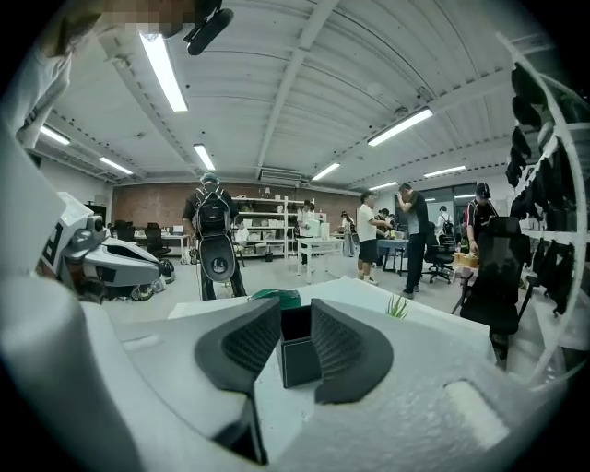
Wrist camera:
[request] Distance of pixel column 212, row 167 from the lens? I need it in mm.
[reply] Looks like 2894 millimeters.
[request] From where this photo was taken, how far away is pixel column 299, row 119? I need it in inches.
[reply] About 78.7 inches from the camera.
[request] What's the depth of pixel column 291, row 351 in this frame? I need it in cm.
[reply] About 16.4 centimeters from the camera.
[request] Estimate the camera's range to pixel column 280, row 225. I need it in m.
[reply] Maybe 4.292 meters.
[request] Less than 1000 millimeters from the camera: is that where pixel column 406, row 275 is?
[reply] no
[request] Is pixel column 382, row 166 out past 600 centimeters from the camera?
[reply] no
